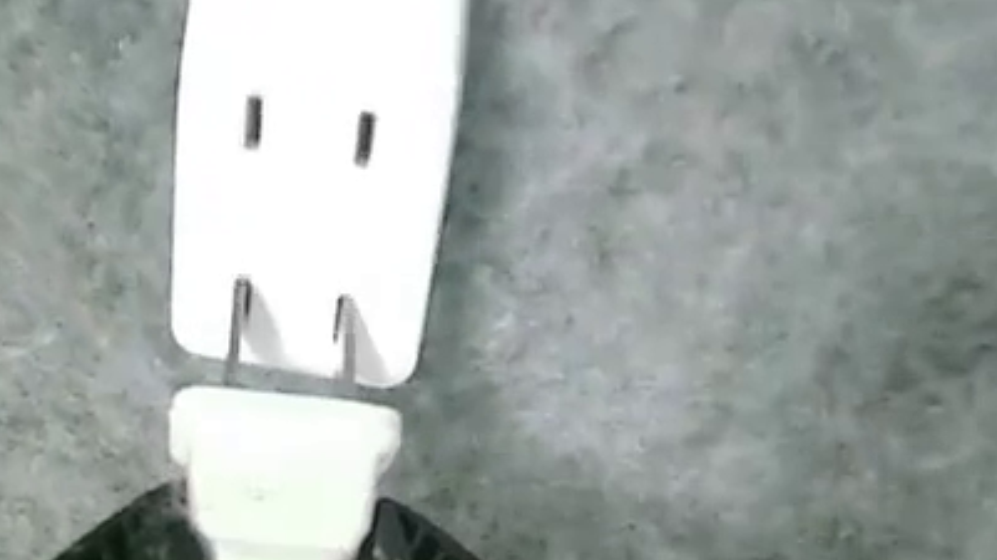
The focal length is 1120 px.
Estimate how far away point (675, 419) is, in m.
0.15
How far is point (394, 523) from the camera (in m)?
0.12
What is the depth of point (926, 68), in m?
0.12
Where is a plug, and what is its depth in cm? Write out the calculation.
Pixel: (324, 36)
Opposite edges: (178, 92), (453, 132)
Size in the image = √((453 − 178)² + (132 − 92)²) = 278 px
Actual size ≈ 3.0 cm
Distance from the camera = focal length × actual size / size in the image = 1120 × 3.0 / 278 = 12.1 cm
